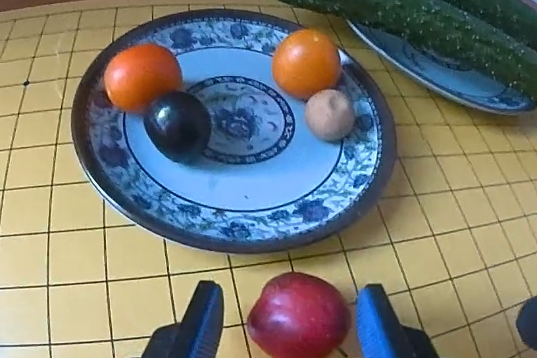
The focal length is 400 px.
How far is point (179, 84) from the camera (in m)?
0.17
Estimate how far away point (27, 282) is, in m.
0.12
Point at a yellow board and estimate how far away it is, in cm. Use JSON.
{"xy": [8, 214], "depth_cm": 13.7}
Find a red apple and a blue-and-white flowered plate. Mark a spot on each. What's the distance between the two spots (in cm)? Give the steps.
Red apple: pixel (298, 328), depth ~ 11.4 cm
Blue-and-white flowered plate: pixel (239, 214), depth ~ 15.7 cm
Difference across the image ~ 3.8 cm
Depth difference = 15.7 - 11.4 = 4.3 cm
Straight-line distance = sqrt(difference across the image**2 + depth difference**2) = sqrt(3.8**2 + 4.3**2) = 5.7 cm
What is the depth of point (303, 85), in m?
0.18
